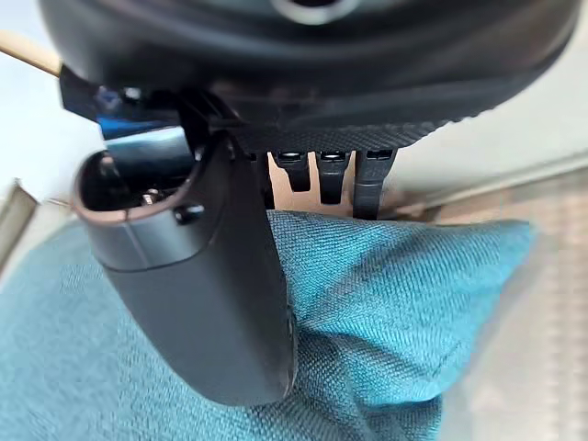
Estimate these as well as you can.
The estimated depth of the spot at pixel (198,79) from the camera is 4.6 centimetres.
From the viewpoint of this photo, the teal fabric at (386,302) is 10.9 centimetres away.
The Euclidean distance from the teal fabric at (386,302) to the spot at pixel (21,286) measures 20.7 centimetres.
